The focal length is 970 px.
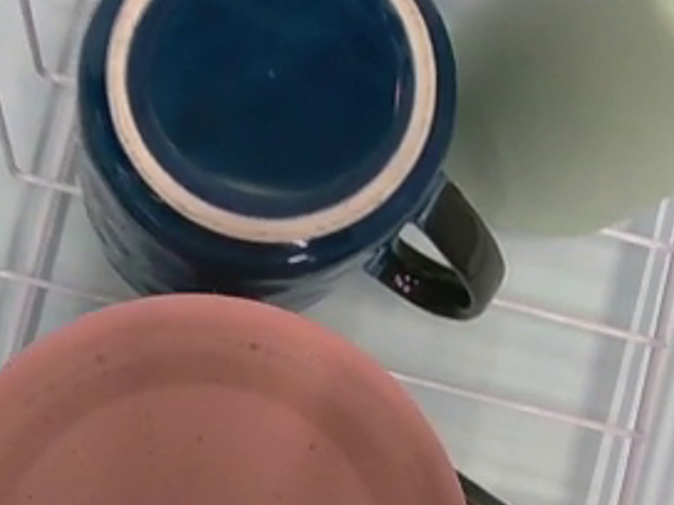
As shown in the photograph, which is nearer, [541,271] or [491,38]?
[491,38]

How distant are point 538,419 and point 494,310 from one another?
0.038 metres

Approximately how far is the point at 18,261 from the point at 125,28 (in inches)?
4.76

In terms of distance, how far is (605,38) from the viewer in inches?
8.59

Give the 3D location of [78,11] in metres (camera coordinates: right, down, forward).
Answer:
(-0.084, -0.078, 0.315)

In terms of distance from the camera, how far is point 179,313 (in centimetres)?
10.5

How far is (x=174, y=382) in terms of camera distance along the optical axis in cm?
10.2

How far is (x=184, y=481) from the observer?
0.326ft

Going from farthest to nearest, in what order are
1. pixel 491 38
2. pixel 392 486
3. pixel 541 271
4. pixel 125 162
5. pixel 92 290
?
pixel 541 271 > pixel 92 290 > pixel 491 38 > pixel 125 162 > pixel 392 486

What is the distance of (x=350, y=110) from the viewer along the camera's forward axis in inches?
8.39

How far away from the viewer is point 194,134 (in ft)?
0.674

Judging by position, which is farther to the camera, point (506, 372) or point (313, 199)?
point (506, 372)

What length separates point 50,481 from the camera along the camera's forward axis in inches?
3.83

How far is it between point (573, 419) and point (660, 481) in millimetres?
35

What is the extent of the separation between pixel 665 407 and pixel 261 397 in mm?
250

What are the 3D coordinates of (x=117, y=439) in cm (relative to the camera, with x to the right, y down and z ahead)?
(-2.3, 2.0, 9.9)

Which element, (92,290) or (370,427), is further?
(92,290)

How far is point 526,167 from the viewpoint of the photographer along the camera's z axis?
264 mm

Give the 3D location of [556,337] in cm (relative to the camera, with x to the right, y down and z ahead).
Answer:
(6.9, 2.8, 32.2)

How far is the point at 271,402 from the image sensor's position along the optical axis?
4.07 inches

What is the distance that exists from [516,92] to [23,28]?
6.28 inches

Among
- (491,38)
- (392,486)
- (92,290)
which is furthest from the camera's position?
(92,290)

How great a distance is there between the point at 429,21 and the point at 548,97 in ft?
0.125
